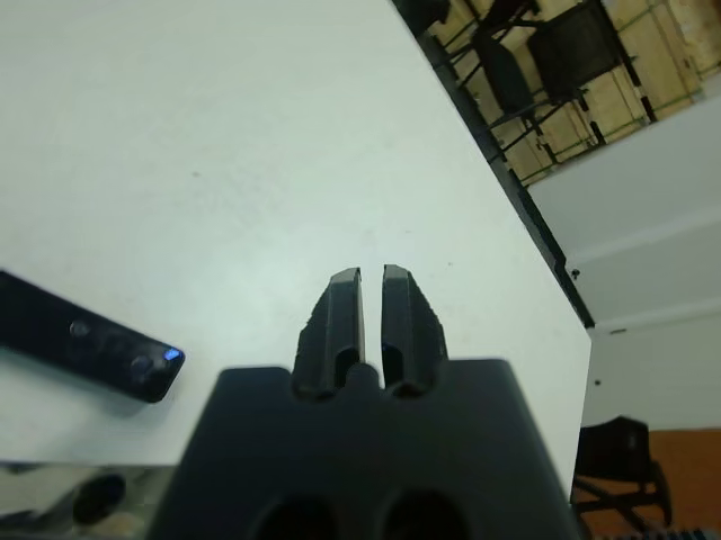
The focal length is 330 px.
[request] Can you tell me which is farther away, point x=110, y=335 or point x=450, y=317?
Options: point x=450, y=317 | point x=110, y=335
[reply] point x=450, y=317
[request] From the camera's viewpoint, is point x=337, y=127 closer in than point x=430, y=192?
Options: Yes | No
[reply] Yes
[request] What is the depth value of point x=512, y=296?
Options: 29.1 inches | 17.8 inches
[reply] 17.8 inches
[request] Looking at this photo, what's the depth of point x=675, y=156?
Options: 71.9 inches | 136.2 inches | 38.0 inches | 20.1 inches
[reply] 71.9 inches
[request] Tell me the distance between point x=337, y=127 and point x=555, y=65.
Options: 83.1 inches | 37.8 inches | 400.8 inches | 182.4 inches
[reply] 83.1 inches
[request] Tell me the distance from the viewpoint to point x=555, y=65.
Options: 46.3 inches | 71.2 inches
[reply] 71.2 inches
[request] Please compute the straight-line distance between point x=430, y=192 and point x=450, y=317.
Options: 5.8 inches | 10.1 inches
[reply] 5.8 inches
